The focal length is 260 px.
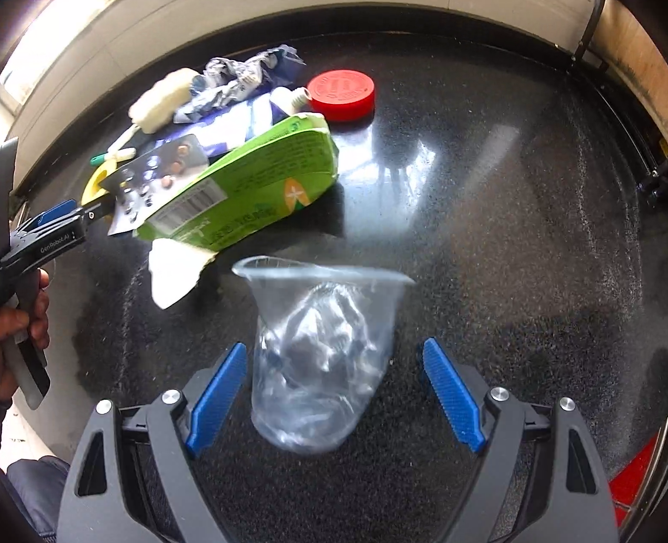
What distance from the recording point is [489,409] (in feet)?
0.21

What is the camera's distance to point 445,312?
0.12 m

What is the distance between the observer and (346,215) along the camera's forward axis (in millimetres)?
145

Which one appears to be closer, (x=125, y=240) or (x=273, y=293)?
(x=273, y=293)

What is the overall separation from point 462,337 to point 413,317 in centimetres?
2.9

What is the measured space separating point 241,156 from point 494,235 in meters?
0.14

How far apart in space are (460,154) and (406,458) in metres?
0.19

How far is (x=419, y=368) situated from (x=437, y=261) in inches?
2.24

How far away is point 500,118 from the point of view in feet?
0.52

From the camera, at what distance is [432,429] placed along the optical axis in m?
0.11

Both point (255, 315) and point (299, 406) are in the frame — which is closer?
point (299, 406)

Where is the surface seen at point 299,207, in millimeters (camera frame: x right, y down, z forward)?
(-18, -33, 132)

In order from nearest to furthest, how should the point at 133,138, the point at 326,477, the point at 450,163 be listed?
the point at 326,477
the point at 450,163
the point at 133,138

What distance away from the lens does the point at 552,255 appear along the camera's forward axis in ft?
0.41

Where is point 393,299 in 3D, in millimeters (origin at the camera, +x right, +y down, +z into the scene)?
(29, 14, 127)

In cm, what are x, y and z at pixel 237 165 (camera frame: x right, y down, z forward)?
(-4.2, -4.6, 10.2)

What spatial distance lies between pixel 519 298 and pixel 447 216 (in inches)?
2.56

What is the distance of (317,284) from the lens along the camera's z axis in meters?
0.12

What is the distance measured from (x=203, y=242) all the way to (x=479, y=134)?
0.664 feet

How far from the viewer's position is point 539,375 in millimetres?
108

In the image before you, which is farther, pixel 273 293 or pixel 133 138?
pixel 133 138

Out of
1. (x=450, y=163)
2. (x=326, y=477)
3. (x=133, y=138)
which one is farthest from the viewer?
(x=133, y=138)

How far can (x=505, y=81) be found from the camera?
0.570ft
